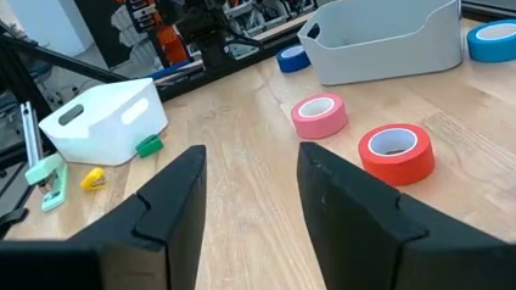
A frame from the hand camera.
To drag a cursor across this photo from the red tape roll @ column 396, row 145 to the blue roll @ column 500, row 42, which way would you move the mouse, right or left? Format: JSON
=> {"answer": "right"}
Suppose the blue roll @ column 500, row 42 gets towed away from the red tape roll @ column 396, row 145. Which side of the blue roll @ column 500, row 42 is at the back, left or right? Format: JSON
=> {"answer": "left"}
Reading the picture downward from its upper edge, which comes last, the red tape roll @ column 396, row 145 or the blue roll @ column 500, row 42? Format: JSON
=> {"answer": "the red tape roll"}
